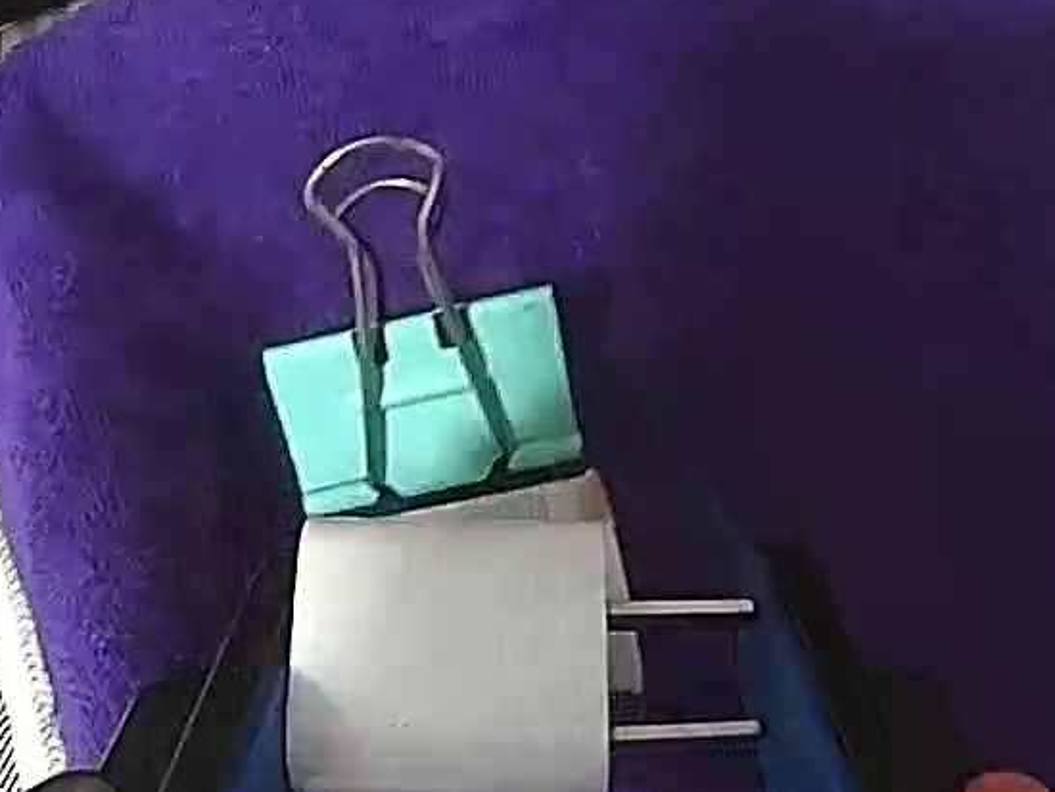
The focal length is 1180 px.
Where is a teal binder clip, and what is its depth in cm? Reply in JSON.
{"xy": [453, 397], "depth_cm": 16.4}
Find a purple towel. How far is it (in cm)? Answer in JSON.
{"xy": [890, 129], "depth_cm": 19.9}
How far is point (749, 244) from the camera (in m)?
0.189
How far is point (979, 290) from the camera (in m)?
0.184
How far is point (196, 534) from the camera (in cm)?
15.0
